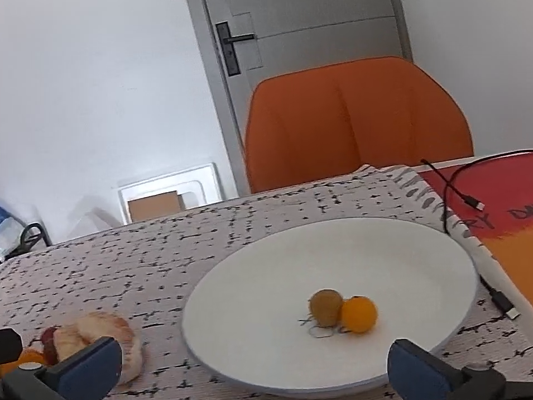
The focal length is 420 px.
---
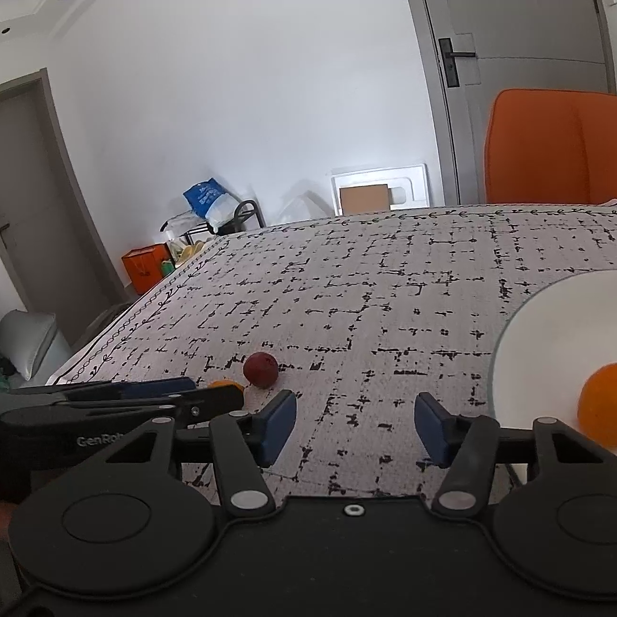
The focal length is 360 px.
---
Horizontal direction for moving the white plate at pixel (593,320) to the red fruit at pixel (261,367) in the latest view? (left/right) left
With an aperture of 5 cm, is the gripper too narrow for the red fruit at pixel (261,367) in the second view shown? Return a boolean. false
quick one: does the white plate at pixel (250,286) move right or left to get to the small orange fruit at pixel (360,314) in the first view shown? right
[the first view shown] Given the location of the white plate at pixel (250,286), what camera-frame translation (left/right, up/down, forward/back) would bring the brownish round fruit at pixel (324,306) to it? left: 5.1 cm, up: 0.8 cm and forward: 5.8 cm
